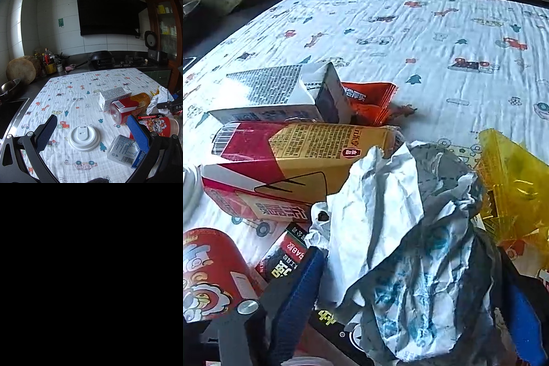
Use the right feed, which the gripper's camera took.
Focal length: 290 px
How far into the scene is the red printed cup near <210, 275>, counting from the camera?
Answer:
Around 131 mm
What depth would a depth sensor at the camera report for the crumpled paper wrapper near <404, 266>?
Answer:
Around 79 mm
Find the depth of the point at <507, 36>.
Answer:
Around 327 mm
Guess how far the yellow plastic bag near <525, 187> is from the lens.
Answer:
Around 110 mm
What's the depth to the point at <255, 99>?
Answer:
Around 195 mm
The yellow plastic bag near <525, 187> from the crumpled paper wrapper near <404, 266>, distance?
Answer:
Around 69 mm
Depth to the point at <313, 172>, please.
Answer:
Around 159 mm
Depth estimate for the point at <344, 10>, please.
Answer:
Around 473 mm
